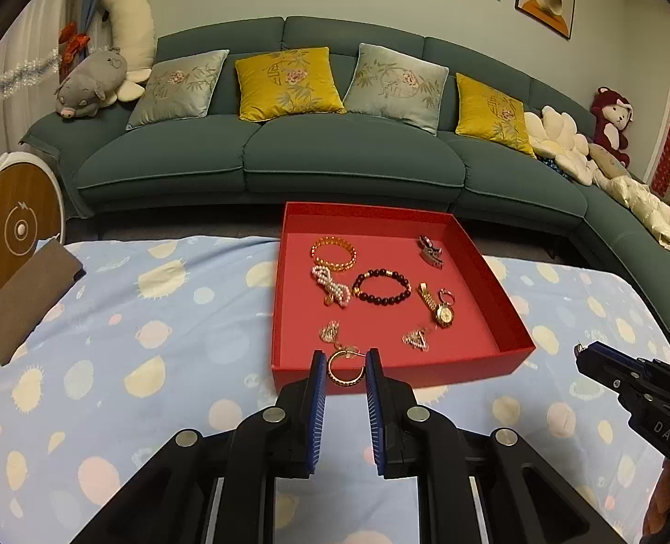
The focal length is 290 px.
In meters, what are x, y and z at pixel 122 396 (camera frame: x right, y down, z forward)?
(-0.195, 0.108, 0.190)

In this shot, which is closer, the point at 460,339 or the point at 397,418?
the point at 397,418

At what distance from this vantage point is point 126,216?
1.091m

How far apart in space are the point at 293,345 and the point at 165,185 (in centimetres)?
79.3

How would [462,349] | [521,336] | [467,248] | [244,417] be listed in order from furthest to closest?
[467,248]
[462,349]
[521,336]
[244,417]

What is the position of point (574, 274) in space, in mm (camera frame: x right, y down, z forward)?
(447, -3, 402)

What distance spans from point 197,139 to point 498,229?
1.363 meters

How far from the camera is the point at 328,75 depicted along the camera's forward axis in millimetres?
1020

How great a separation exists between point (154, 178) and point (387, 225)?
769 mm

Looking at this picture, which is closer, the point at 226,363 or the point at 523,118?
the point at 226,363

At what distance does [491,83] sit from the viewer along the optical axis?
1120 mm

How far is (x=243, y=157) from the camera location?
0.774 m

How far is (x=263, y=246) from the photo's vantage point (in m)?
0.367

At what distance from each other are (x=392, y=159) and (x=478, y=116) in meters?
0.625

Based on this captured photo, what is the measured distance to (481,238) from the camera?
3.866ft

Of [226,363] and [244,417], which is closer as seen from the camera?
[244,417]

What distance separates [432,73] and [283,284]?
1.219m

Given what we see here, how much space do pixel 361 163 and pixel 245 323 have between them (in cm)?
66.0

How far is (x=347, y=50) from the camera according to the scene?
106.8cm

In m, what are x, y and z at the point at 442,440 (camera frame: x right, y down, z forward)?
(0.026, 0.041, 0.058)

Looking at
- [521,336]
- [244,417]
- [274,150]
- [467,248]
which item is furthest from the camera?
[274,150]

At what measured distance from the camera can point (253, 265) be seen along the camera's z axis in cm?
33.7

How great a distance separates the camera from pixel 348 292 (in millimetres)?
291
